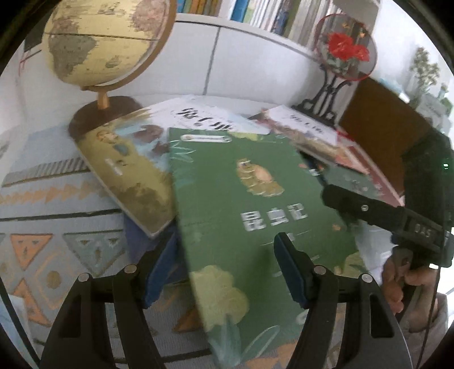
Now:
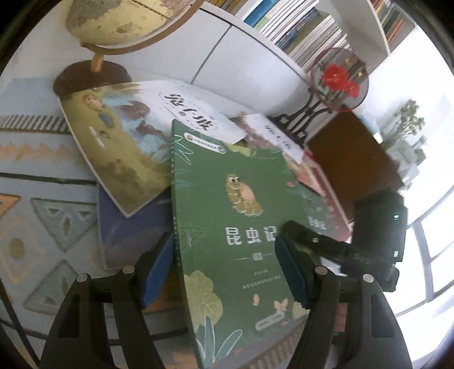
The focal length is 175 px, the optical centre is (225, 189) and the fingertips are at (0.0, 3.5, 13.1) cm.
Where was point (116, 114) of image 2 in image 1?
[131, 142]
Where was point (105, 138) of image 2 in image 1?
[123, 165]
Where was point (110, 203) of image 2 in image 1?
[134, 225]
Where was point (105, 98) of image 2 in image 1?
[118, 130]
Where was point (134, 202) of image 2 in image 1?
[157, 221]
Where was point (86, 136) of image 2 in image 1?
[104, 168]
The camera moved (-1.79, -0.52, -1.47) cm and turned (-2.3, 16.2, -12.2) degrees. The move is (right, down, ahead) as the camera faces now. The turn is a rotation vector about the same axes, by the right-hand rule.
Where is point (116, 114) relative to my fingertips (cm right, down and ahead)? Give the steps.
Same point in image 1: (131, 142)
Lens distortion: too large to triangulate
Depth by eye ≈ 14.7 cm
Right of the camera ≈ -11.5 cm
Down from the camera ≈ -7.9 cm
From the fingertips = (right, down, depth) - fingertips = (-11.5, -7.9, 14.7) - (0.0, 3.5, 13.1) = (-11.5, -11.4, 1.6) cm
Would the fingertips close on that exact spot? no
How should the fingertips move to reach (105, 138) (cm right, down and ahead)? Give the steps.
Same point in image 1: (123, 165)
Lens distortion: too large to triangulate
Depth by eye ≈ 12.7 cm
Right of the camera ≈ -10.9 cm
Down from the camera ≈ -4.7 cm
From the fingertips = (right, down, depth) - fingertips = (-10.9, -4.7, 12.7) - (0.0, 3.5, 13.1) = (-10.9, -8.2, -0.4) cm
Would the fingertips close on that exact spot? no
